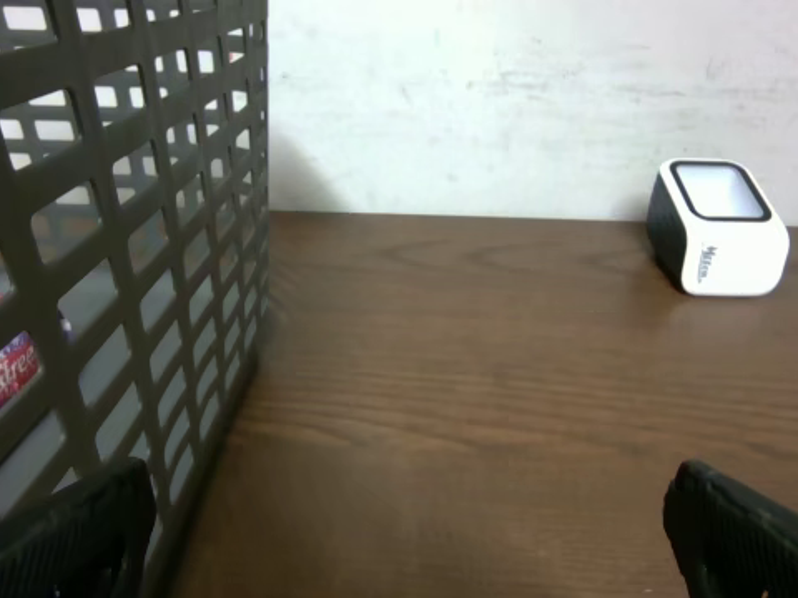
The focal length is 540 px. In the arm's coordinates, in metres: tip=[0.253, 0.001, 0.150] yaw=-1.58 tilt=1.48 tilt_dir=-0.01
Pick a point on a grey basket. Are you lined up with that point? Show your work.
Grey basket: at (127, 150)
Going straight down, the gripper lands: below the image
Offset right in the image ≈ -0.084 m
Offset up in the image ≈ 0.094 m
Image right, in the arm's axes = (cos(yaw), sin(yaw)) = (cos(-1.58), sin(-1.58)) = (-0.009, -1.000)
Image up, in the arm's axes = (-sin(yaw), cos(yaw)) = (1.000, -0.009)
Move = offset right × image right + offset up × image up = -0.084 × (-0.009, -1.000) + 0.094 × (1.000, -0.009) = (0.095, 0.083) m
Target = tip + move = (0.253, 0.001) + (0.095, 0.083) = (0.348, 0.084) m
Distance to move = √(0.095² + 0.083²) = 0.126 m
Lined up (within 0.02 m)? 0.126 ≥ 0.02, so no
